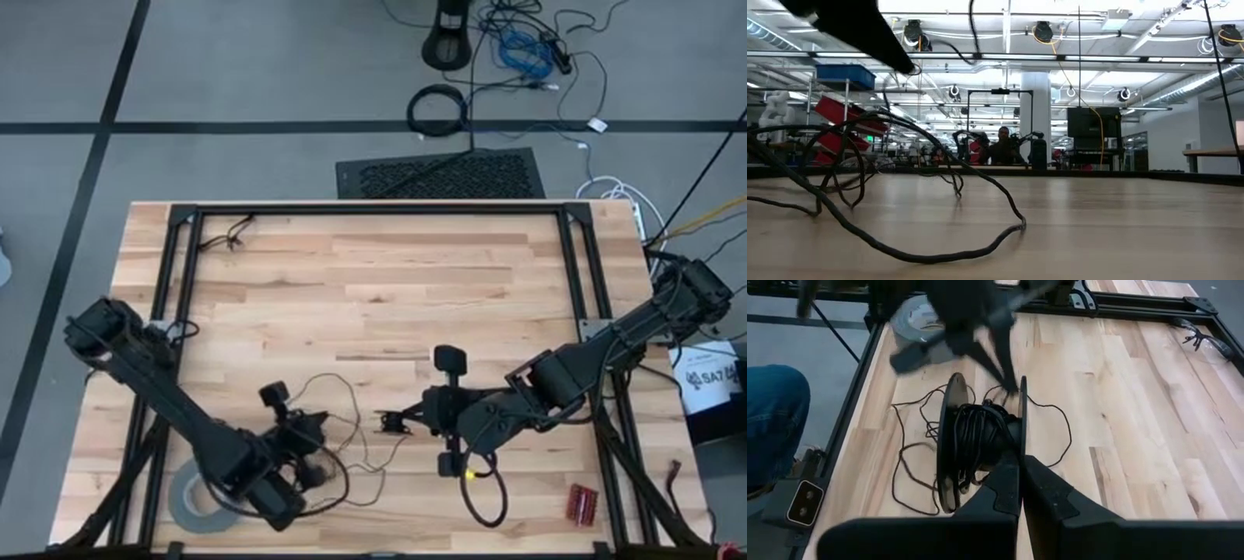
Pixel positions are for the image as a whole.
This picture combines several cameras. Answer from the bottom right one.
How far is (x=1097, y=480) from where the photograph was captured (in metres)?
0.36

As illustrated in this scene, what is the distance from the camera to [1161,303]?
0.59 m

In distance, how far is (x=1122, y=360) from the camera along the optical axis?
0.50 m

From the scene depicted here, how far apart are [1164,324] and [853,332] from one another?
5.473 feet

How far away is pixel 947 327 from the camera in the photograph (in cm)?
23.7

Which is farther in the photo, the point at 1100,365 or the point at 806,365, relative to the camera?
the point at 806,365

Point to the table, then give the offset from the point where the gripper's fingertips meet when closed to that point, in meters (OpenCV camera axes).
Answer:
(914,467), offset (-0.124, 0.045, 0.237)

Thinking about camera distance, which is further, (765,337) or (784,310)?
(784,310)

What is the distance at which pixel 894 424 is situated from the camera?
37.9cm

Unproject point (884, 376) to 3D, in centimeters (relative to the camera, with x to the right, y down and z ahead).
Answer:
(-19.2, -7.7, 42.7)

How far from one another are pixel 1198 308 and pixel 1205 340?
0.370ft

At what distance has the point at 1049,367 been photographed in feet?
1.54

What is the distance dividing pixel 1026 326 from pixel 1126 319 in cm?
24.1

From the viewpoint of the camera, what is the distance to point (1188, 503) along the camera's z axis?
1.144 ft

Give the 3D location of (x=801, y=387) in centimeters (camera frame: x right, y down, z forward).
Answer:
(-50.6, -8.6, 64.2)

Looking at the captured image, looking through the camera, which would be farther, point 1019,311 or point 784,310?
point 784,310

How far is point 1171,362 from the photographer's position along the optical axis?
507 millimetres

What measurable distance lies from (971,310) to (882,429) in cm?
23.4
